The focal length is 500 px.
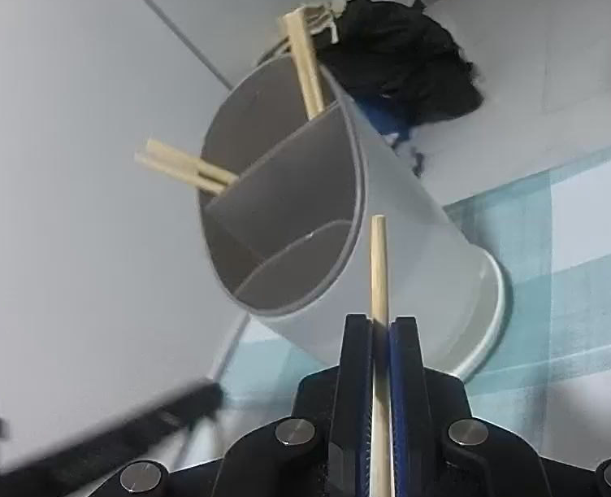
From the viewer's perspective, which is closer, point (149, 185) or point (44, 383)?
point (44, 383)

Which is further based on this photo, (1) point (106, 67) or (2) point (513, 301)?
(1) point (106, 67)

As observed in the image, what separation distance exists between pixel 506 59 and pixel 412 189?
138.3cm

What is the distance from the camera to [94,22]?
3.771ft

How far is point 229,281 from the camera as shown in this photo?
260 millimetres

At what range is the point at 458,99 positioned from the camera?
50.92 inches

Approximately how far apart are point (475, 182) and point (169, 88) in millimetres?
838

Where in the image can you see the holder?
(319,231)

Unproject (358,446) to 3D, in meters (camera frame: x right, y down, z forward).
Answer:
(0.008, 0.033, 0.079)

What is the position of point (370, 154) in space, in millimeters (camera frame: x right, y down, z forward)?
(28, -41, 214)

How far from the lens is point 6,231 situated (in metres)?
0.95

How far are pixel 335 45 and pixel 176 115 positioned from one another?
468 millimetres

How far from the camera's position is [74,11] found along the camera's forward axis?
111.3 cm

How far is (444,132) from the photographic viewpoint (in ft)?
4.45

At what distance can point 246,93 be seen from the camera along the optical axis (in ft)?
0.91

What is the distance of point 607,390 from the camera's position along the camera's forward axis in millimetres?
187

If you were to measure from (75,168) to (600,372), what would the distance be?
3.732 feet
